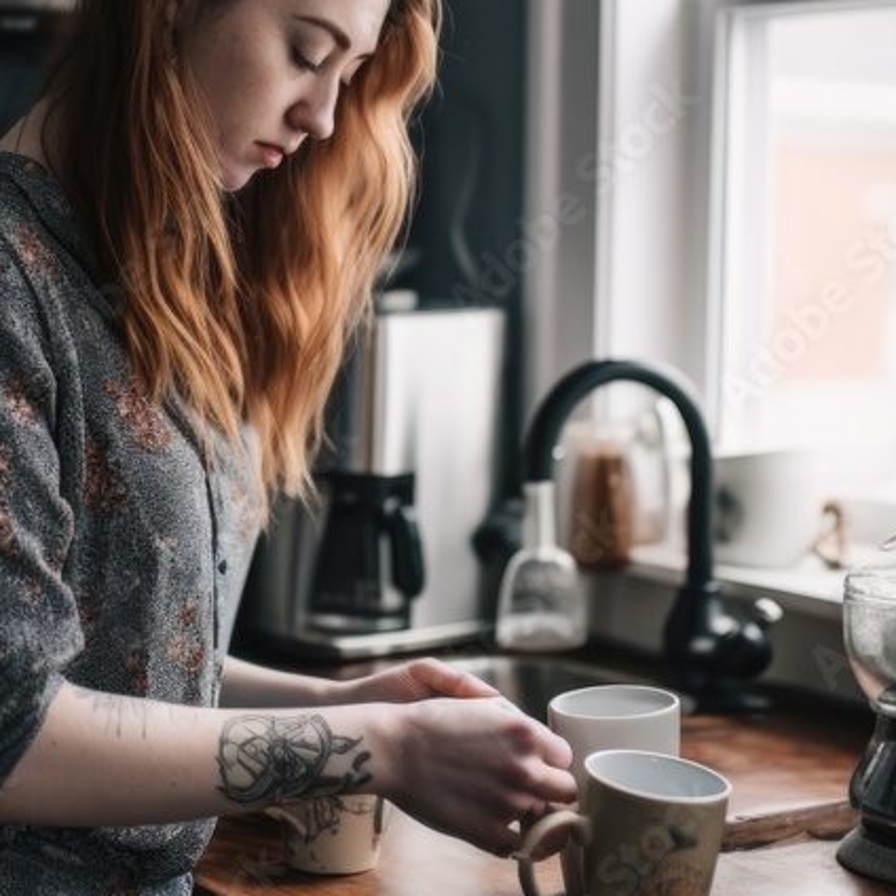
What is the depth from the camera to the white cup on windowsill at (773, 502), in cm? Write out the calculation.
Edge pixels: (767, 449), (767, 569)
Physical size across the line of sight ≈ 13.0 cm
Size in pixels = 569 - 449 = 120 px
Focal length ≈ 1860 px
Distance from the camera = focal length * physical size / size in pixels = 1860 * 13.0 / 120 = 201.5 cm
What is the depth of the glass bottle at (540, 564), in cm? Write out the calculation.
Edge pixels: (542, 481), (541, 652)
Physical size across the line of sight ≈ 18.3 cm
Size in pixels = sqrt((542 - 541)^2 + (652 - 481)^2) = 171 px
Distance from the camera = focal length * physical size / size in pixels = 1860 * 18.3 / 171 = 199.1 cm
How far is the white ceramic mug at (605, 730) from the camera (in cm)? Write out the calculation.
Edge pixels: (569, 747), (679, 701)
Physical size across the line of sight ≈ 8.4 cm
Size in pixels = sqrt((679 - 569)^2 + (747 - 701)^2) = 119 px
Distance from the camera = focal length * physical size / size in pixels = 1860 * 8.4 / 119 = 131.3 cm
